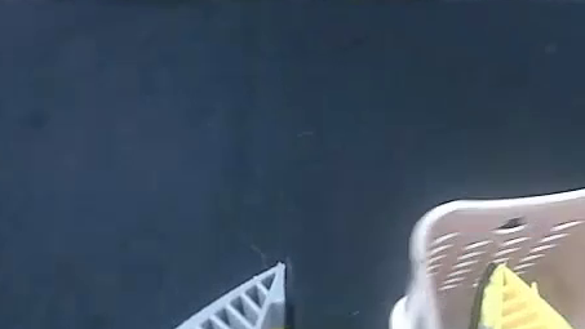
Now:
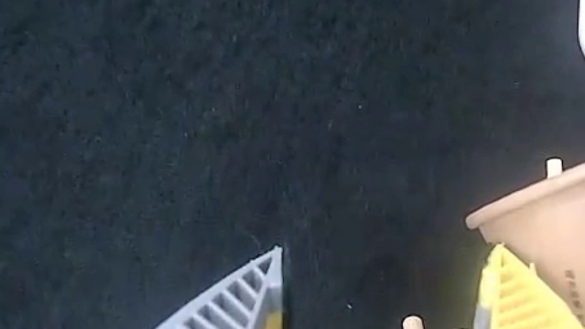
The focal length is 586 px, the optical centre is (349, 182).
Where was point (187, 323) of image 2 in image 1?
on the gripper
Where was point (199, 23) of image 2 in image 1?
out of view
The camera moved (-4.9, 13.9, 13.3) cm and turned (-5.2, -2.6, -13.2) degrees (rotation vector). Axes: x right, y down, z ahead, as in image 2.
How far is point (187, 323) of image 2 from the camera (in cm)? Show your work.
Same point in image 1: it moves with the camera, so can't triangulate
Depth by eye ≈ 10.9 cm
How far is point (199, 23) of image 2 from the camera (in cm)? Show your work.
Same point in image 1: out of view, so can't triangulate
Depth by eye ≈ 19.1 cm
